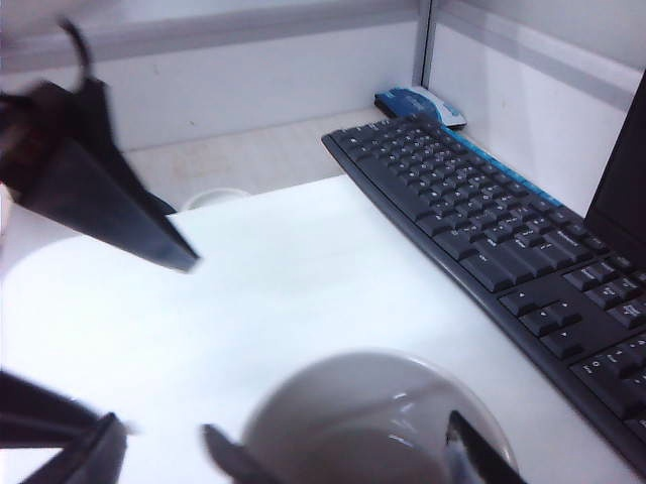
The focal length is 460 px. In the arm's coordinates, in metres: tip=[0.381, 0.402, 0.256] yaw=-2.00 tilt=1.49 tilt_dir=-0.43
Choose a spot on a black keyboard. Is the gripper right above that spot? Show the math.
Black keyboard: pixel (505, 232)
Where the gripper would land: below the image
Error right in the image ≈ 0.148 m
Error up in the image ≈ 0.255 m
Image right, in the arm's axes = (cos(yaw), sin(yaw)) = (cos(-2.00), sin(-2.00)) = (-0.416, -0.909)
Image up, in the arm's axes = (-sin(yaw), cos(yaw)) = (0.909, -0.416)
Move = error right * image right + error up * image up = 0.148 * (-0.416, -0.909) + 0.255 * (0.909, -0.416) = (0.170, -0.241) m
Goal = tip + move = (0.381, 0.402) + (0.170, -0.241) = (0.551, 0.161) m
Distance to move = sqrt(0.170^2 + (-0.241)^2) = 0.295 m
Lined up (within 0.02 m)? 0.295 >= 0.02, so no
